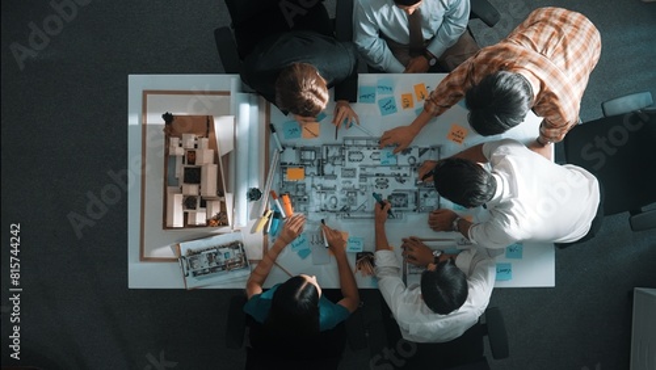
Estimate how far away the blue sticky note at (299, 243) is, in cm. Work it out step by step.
Edge pixels: (290, 245), (308, 240)
Actual span across the view ≈ 7.9 cm
Span in the image = √((308 − 290)² + (245 − 240)²) = 19 px
Focal length ≈ 500 px
Distance = focal length × actual span ÷ span in the image = 500 × 7.9 ÷ 19 = 207.9 cm
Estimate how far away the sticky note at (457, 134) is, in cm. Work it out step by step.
Edge pixels: (448, 130), (466, 137)
Actual span across the view ≈ 7.7 cm
Span in the image = √((466 − 448)² + (137 − 130)²) = 19 px
Distance = focal length × actual span ÷ span in the image = 500 × 7.7 ÷ 19 = 202.6 cm
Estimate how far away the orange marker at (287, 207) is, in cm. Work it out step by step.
Edge pixels: (284, 194), (290, 217)
Actual span across the view ≈ 9.8 cm
Span in the image = √((290 − 284)² + (217 − 194)²) = 24 px
Distance = focal length × actual span ÷ span in the image = 500 × 9.8 ÷ 24 = 204.2 cm
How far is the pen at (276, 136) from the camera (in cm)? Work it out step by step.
Edge pixels: (269, 123), (282, 152)
Actual span across the view ≈ 12.9 cm
Span in the image = √((282 − 269)² + (152 − 123)²) = 32 px
Distance = focal length × actual span ÷ span in the image = 500 × 12.9 ÷ 32 = 201.6 cm
